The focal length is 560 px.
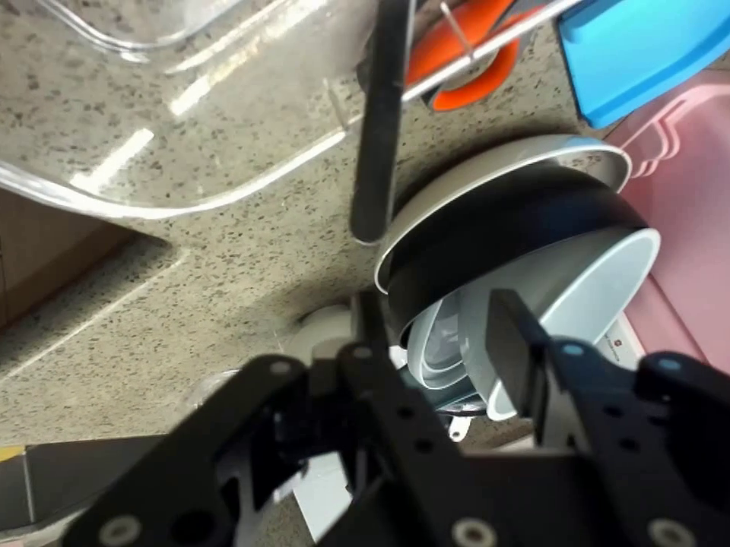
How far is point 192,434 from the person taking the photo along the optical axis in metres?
0.096

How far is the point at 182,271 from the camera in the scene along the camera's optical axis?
335mm

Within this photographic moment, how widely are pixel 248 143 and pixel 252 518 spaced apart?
0.606 feet

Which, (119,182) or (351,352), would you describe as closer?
(351,352)

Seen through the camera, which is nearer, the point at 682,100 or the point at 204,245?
the point at 204,245

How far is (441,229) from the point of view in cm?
32.1

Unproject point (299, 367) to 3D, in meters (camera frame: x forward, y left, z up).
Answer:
(0.120, 0.014, -0.020)

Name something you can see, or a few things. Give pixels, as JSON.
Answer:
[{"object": "clear bowl", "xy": [153, 211]}, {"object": "spoon", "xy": [381, 137]}]

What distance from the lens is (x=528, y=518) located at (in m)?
0.083

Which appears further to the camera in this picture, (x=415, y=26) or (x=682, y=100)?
(x=682, y=100)

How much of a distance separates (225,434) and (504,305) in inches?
3.69

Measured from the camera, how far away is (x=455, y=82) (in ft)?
0.837

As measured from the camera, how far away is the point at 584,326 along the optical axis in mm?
403

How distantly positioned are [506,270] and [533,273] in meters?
0.016

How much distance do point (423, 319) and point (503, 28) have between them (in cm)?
16.0

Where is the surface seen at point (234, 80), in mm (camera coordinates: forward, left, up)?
(215, 51, 75)

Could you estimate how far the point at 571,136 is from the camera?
0.315m

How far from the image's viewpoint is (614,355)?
0.412 meters
